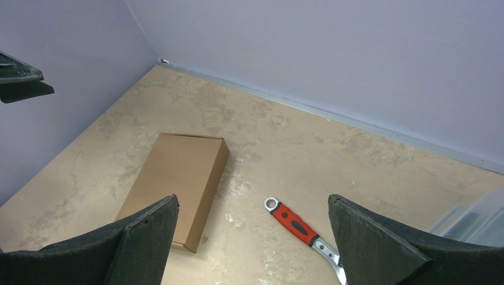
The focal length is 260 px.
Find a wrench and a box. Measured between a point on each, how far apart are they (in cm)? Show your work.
Wrench: at (279, 210), depth: about 55.2 cm
Box: at (182, 168), depth: about 60.2 cm
Difference in the image plane: about 23.6 cm
Depth difference = 60.2 - 55.2 = 5.0 cm
Total distance = sqrt(difference in the image plane^2 + depth difference^2) = sqrt(23.6^2 + 5.0^2) = 24.1 cm
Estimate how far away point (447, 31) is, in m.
0.41
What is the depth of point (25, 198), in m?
0.73
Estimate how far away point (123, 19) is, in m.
0.86
